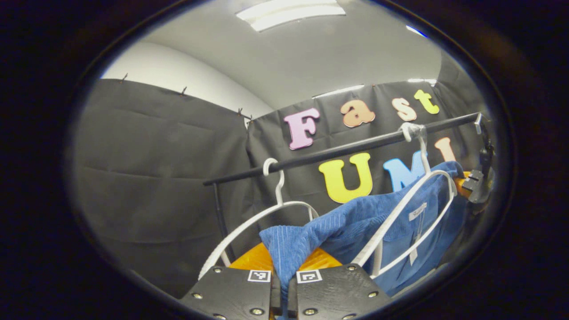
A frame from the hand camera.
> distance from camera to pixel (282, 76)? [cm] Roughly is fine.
209 cm.
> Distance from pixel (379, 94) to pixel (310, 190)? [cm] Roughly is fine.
107 cm.
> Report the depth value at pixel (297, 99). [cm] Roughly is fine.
274 cm.
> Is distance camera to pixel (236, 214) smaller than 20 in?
No.
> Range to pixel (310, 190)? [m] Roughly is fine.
0.94 m.
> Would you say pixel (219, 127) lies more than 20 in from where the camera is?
Yes.
